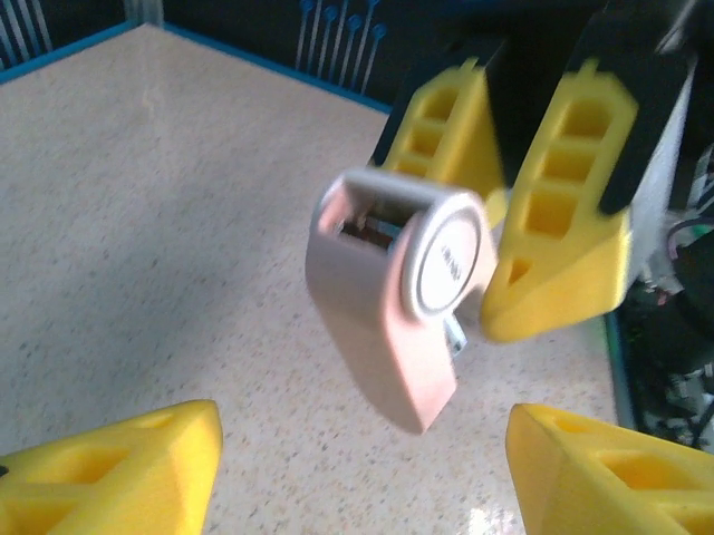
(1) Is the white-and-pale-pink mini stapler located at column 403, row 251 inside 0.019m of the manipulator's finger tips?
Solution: Nope
